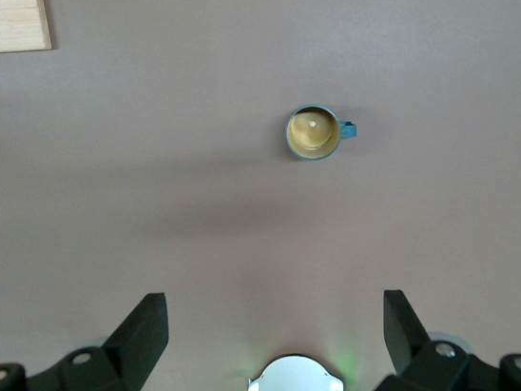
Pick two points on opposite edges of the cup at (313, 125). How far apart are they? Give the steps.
Actual size ≈ 9.6 cm
Opposite edges: (300, 107), (333, 152)
Apparent size = √((333 - 300)² + (152 - 107)²) = 56 px
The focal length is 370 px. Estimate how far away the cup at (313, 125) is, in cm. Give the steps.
Distance = focal length × actual size / apparent size = 370 × 9.6 / 56 = 63.4 cm
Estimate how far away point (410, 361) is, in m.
0.11
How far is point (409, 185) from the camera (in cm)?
64.3
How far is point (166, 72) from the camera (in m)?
0.62
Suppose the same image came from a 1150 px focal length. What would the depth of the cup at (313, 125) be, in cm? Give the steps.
Distance = focal length × actual size / apparent size = 1150 × 9.6 / 56 = 197.1 cm
